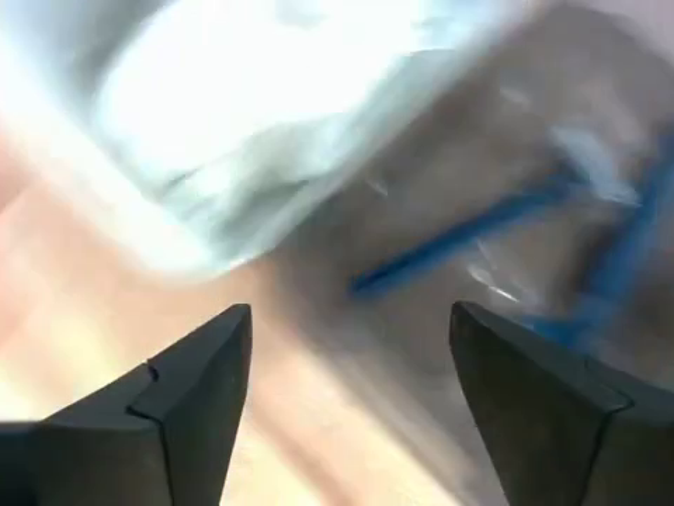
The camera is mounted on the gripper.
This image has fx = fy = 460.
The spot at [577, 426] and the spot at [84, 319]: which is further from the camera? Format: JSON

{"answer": "spot at [84, 319]"}

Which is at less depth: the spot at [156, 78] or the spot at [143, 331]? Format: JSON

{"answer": "spot at [156, 78]"}

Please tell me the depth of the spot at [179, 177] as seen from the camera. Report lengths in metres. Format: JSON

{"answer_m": 0.183}

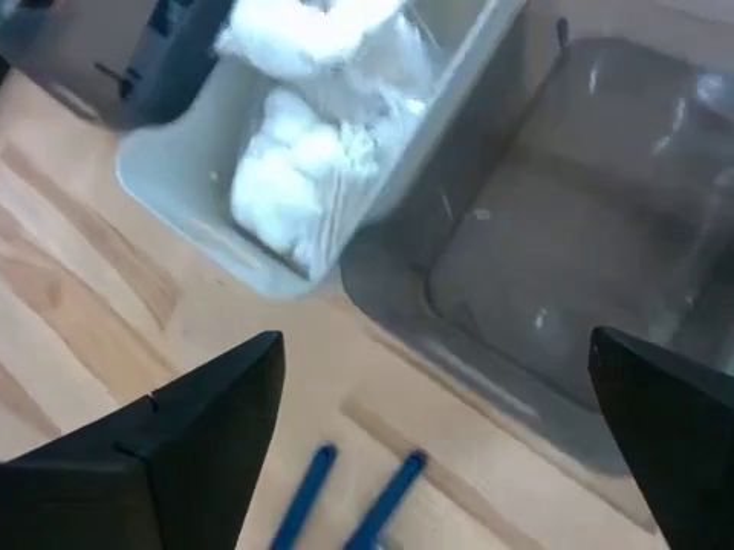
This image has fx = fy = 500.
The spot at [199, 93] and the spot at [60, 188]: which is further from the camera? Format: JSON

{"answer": "spot at [60, 188]"}

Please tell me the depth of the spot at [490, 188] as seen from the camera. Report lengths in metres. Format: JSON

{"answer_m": 0.262}

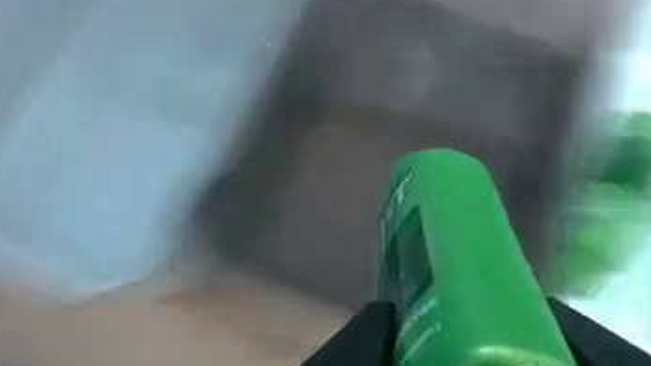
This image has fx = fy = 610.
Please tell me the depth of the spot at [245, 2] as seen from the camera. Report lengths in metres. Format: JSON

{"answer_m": 0.341}

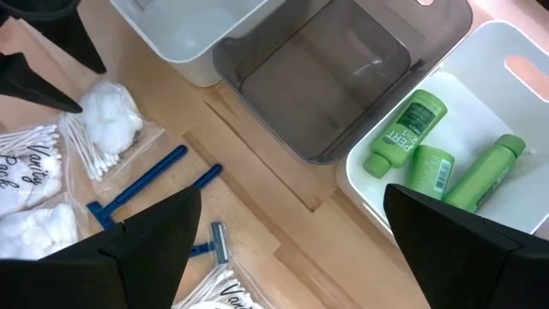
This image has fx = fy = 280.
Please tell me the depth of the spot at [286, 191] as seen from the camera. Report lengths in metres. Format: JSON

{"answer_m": 0.291}

